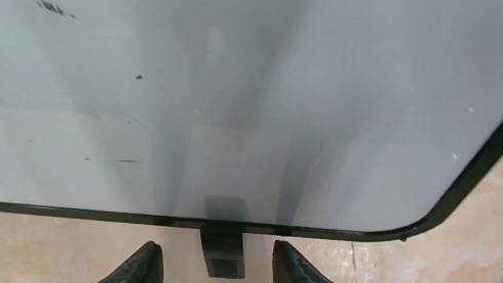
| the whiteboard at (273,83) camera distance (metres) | 0.085 |
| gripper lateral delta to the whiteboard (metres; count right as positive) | 0.012 |
